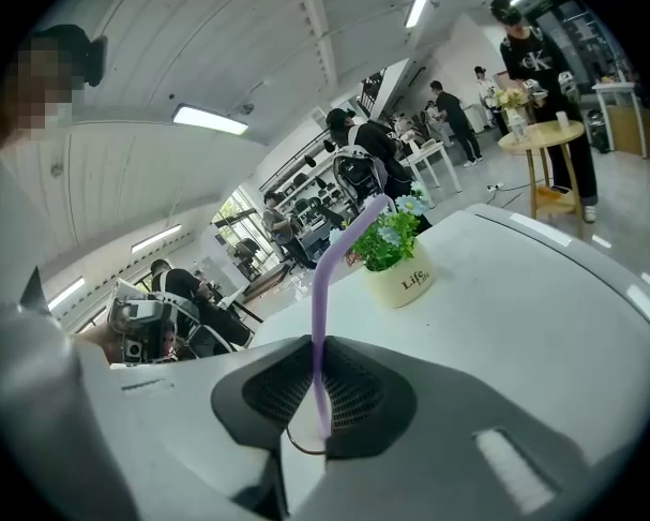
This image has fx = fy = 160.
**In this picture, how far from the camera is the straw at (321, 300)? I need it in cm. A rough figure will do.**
10cm

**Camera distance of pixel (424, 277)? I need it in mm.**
248mm

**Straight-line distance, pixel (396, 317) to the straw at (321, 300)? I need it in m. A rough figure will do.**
0.21m

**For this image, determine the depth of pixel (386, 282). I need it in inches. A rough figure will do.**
10in

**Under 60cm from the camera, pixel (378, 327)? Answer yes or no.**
yes

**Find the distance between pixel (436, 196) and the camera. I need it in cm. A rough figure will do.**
216cm

